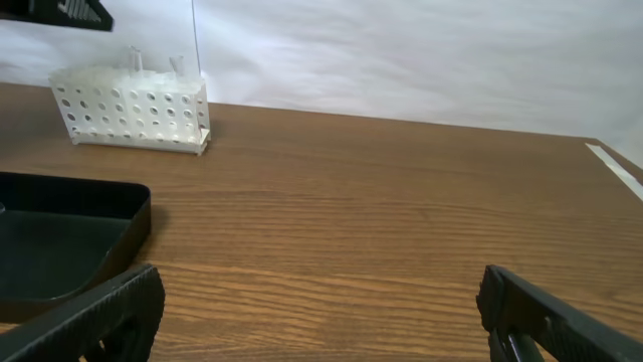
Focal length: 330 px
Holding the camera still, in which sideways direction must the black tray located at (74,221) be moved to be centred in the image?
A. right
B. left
A. right
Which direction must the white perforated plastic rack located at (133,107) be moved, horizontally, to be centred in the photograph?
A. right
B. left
A. right
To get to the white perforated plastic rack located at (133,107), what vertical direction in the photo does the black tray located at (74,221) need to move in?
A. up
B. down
A. up
